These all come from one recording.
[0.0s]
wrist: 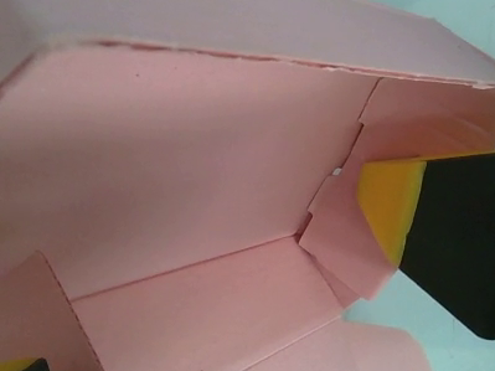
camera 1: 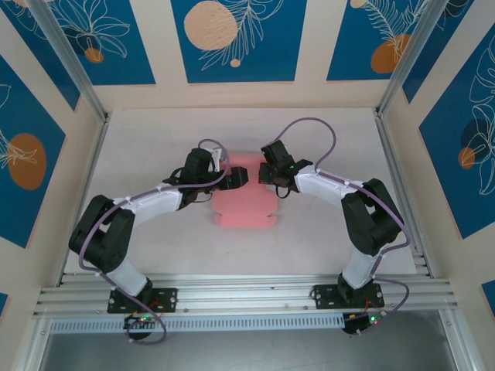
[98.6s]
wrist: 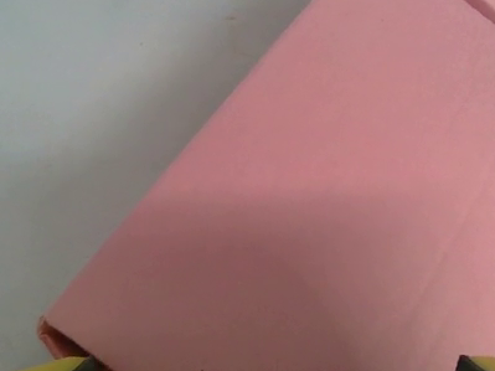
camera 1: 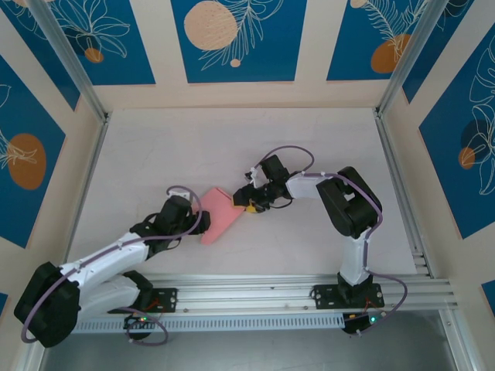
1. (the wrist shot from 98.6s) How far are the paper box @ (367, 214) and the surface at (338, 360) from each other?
3.6 cm
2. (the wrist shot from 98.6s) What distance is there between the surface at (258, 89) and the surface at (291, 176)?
2.4 cm
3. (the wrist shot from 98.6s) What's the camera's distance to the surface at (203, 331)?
10.6 cm
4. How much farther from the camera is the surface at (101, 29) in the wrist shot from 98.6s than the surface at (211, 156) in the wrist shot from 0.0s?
2.4 cm
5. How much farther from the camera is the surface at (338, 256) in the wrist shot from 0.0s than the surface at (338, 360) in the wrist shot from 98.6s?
8.6 cm
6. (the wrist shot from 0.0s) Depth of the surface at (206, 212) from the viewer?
15.5 cm
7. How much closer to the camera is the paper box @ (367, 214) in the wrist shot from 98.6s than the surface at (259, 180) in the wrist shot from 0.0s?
4.1 cm
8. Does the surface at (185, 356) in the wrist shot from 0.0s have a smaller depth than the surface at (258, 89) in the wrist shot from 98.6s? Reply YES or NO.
NO
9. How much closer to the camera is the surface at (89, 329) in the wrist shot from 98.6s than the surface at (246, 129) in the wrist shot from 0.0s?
3.7 cm
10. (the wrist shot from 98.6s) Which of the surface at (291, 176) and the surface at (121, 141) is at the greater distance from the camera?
the surface at (121, 141)
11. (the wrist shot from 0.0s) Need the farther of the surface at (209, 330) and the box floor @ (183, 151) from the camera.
the surface at (209, 330)
